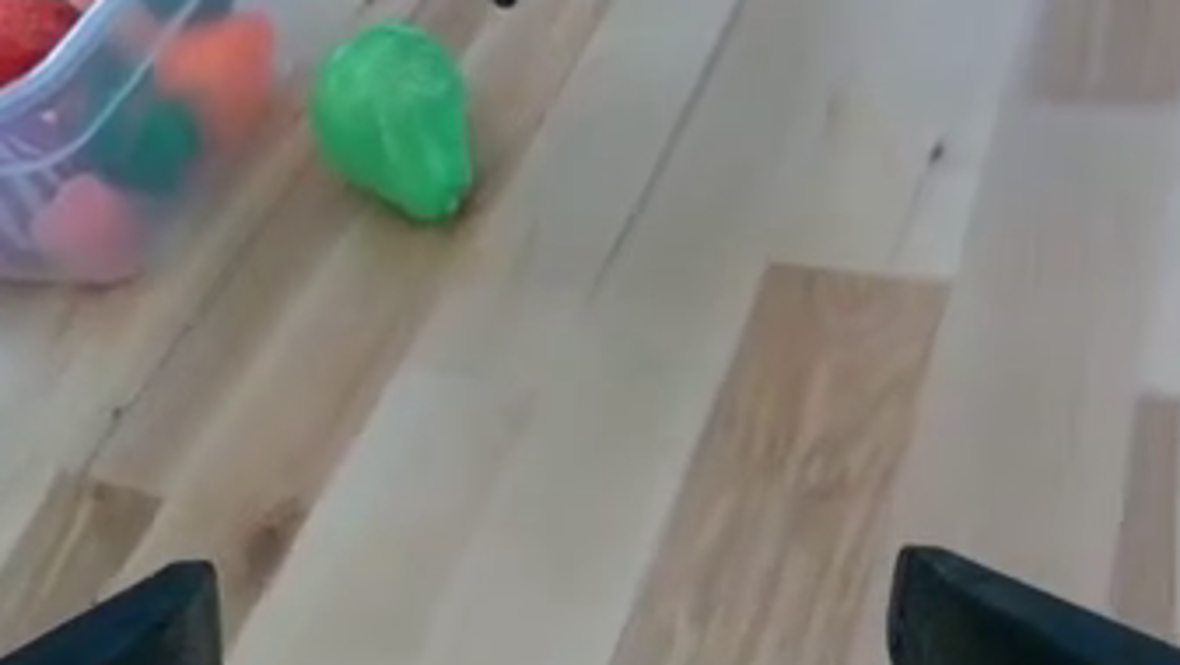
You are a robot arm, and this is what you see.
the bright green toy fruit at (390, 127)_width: 0.048m
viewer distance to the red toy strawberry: 0.384m
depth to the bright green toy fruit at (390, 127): 0.335m
